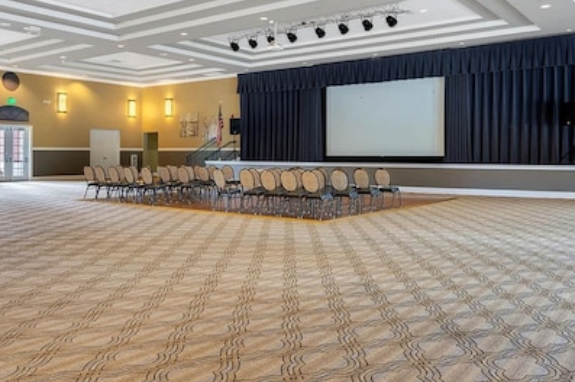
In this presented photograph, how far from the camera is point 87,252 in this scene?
631 centimetres

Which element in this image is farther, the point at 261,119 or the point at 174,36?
the point at 261,119

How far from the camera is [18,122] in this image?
1865 cm

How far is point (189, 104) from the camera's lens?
72.5ft

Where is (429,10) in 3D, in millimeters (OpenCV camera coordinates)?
(3236, -4163, 12704)

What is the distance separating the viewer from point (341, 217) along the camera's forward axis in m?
9.87

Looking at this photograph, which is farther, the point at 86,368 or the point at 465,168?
the point at 465,168

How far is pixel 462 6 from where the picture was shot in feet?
40.5

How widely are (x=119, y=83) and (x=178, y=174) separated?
11.1 meters

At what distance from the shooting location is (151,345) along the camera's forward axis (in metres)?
3.45

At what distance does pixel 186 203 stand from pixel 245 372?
9445 millimetres

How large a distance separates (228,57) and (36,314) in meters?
14.2

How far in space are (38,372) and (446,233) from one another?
6.47m

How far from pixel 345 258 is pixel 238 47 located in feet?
32.8

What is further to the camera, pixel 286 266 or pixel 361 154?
pixel 361 154

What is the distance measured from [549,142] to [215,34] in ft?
29.1

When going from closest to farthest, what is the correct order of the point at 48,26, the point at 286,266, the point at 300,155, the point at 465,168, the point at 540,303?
the point at 540,303
the point at 286,266
the point at 48,26
the point at 465,168
the point at 300,155

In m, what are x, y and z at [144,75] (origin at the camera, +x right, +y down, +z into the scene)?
(-5.77, -4.63, 21.15)

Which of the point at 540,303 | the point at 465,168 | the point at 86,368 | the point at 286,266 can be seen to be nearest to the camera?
the point at 86,368

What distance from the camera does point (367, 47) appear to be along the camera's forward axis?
15.7 meters

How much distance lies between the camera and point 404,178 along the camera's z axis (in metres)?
16.5

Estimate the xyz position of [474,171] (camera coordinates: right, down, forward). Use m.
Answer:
(4.99, -0.56, 15.40)

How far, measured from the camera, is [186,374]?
305cm
